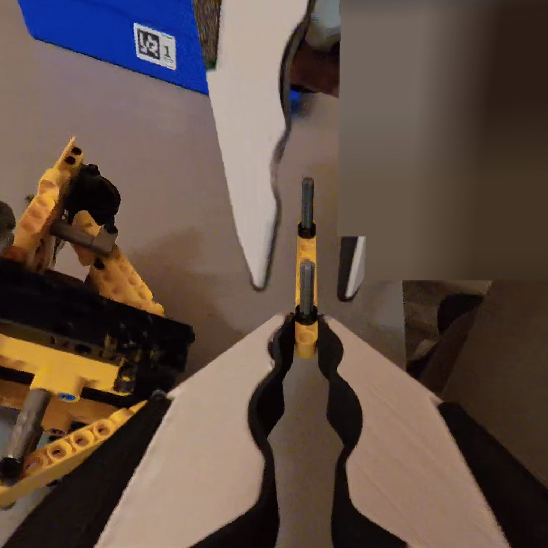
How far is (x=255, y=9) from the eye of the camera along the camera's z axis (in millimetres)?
140

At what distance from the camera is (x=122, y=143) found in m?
0.42

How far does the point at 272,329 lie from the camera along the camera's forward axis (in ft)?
0.40

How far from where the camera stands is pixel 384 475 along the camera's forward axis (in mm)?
69

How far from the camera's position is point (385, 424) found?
8.2cm

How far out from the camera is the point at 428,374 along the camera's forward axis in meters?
0.29

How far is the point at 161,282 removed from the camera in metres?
0.31

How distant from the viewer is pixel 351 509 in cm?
6.4

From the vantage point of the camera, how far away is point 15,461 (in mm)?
130
